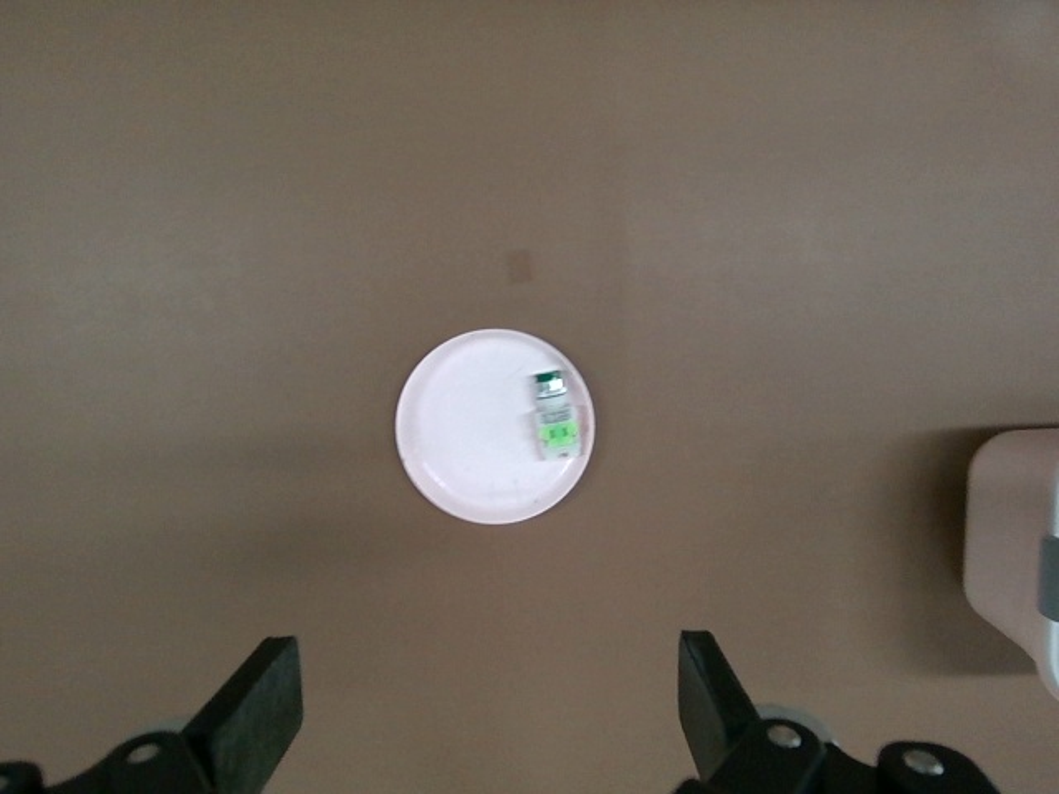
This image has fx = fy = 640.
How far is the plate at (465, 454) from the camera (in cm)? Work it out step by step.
Actual size ≈ 18.7 cm
Edges: (396, 426), (594, 426)
Size in the image = 594 - 396 = 198 px
Depth = focal length · actual size / size in the image = 640 · 18.7 / 198 = 60.4 cm
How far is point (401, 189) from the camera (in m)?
0.589
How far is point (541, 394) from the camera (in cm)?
59.0
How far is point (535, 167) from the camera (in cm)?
58.9
